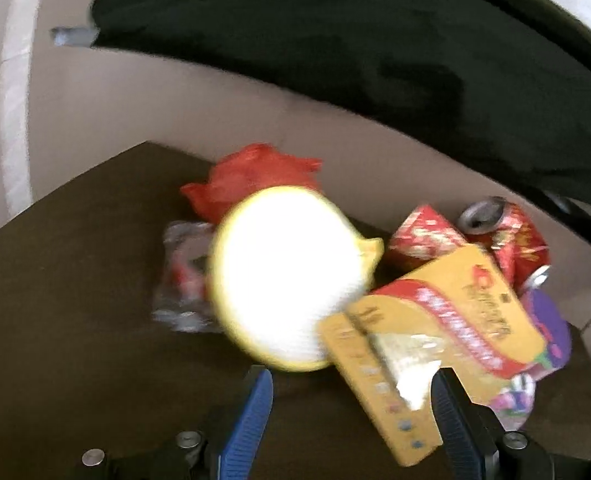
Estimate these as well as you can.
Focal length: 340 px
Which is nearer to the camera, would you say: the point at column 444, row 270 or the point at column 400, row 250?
the point at column 444, row 270
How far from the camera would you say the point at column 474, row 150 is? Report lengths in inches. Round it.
approximately 11 inches
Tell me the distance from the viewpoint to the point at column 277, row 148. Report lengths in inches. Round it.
approximately 14 inches
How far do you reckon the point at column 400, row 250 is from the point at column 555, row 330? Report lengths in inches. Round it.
approximately 7 inches
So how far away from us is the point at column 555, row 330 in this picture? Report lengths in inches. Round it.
approximately 9 inches
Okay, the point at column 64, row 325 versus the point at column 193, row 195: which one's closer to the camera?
the point at column 64, row 325
